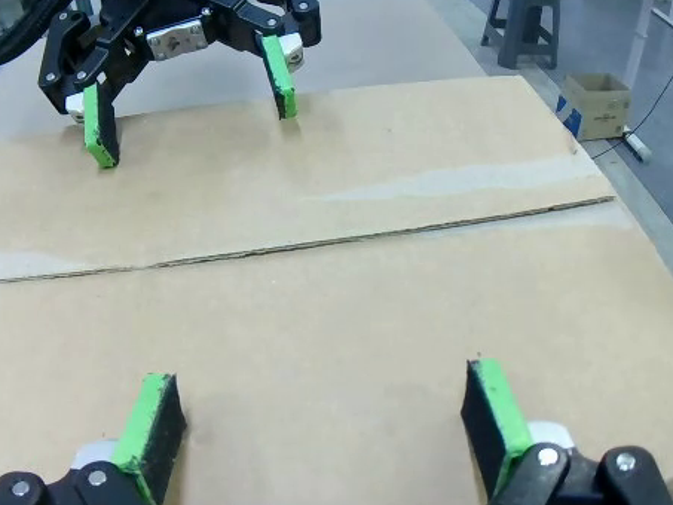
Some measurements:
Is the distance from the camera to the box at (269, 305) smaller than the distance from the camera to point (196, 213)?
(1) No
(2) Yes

(2) Yes

